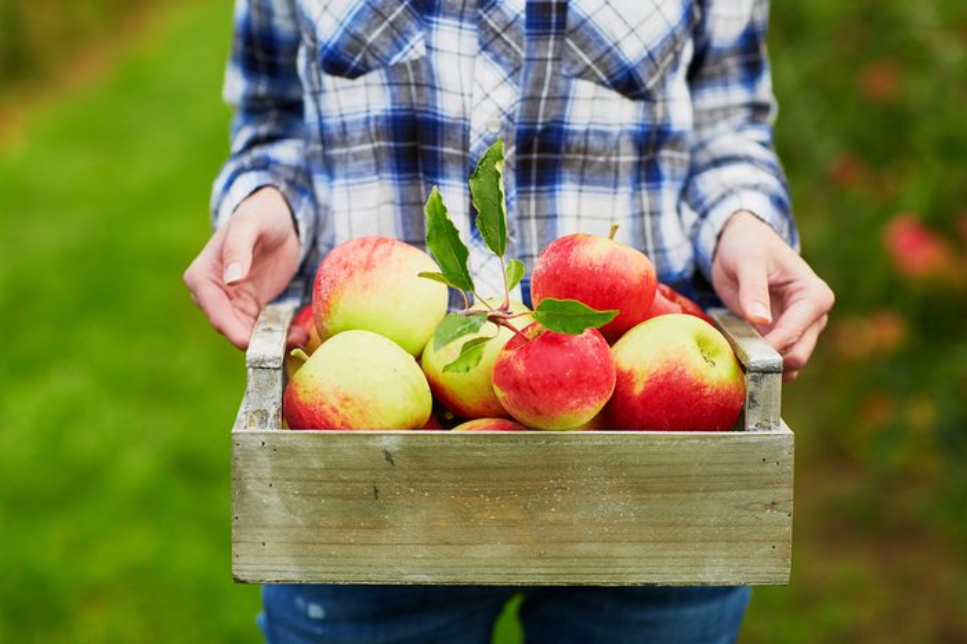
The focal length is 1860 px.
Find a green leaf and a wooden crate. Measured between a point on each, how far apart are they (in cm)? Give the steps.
Green leaf: pixel (491, 198), depth: about 102.6 cm
Wooden crate: pixel (510, 494), depth: about 99.5 cm
Gap in the image plane: about 16.1 cm
Depth gap = 102.6 - 99.5 = 3.1 cm
Distance = sqrt(gap in the image plane^2 + depth gap^2) = sqrt(16.1^2 + 3.1^2) = 16.4 cm
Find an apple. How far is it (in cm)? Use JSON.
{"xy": [358, 387], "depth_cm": 102.2}
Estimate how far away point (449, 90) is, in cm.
118.2
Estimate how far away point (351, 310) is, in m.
1.07
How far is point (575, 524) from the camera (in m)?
1.00
